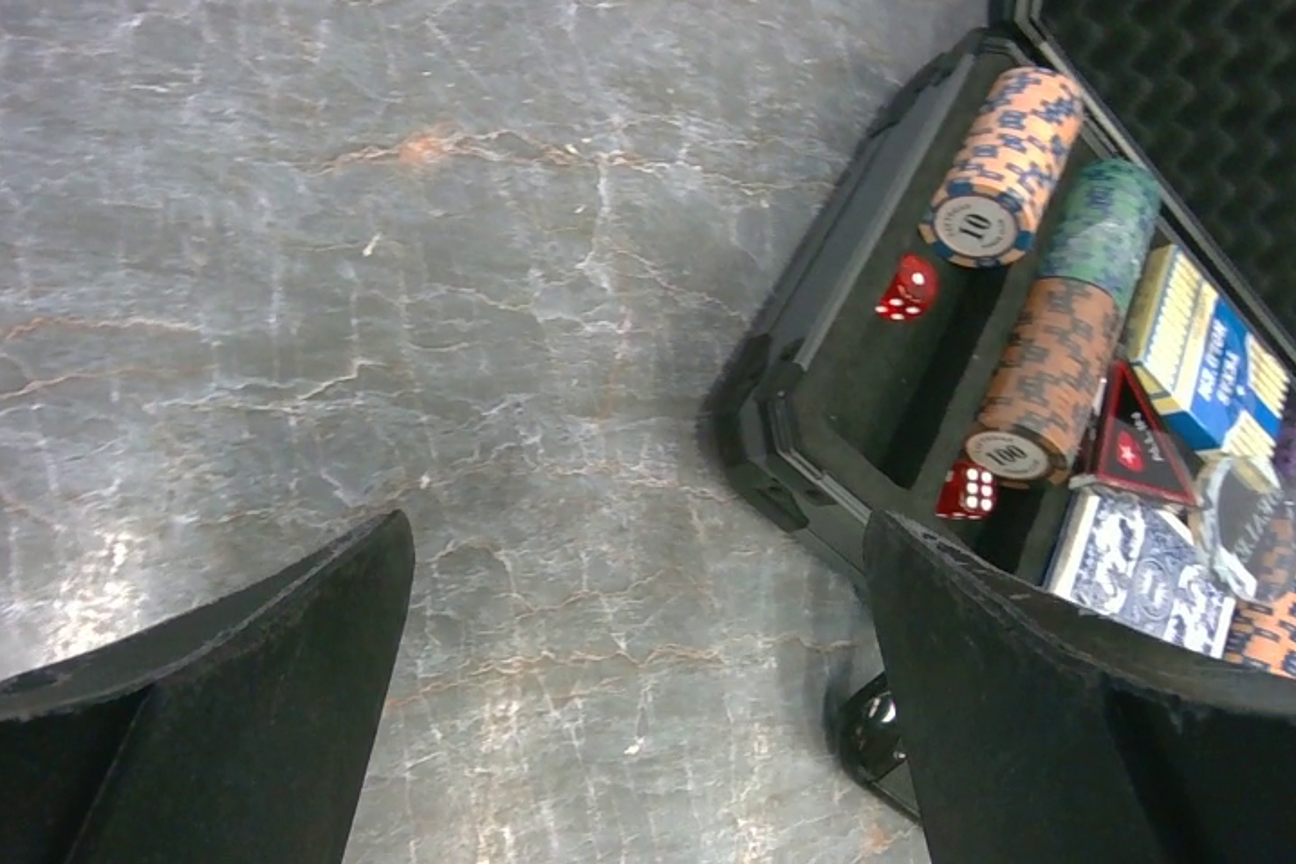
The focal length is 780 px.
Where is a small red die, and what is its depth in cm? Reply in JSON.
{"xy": [908, 296], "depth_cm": 26.8}
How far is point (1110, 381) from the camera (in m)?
0.28
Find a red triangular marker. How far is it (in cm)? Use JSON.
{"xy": [1132, 460], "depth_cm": 27.3}
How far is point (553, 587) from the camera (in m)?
0.24
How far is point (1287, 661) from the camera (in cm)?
29.8
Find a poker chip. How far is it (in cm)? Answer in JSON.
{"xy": [1036, 404], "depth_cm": 25.7}
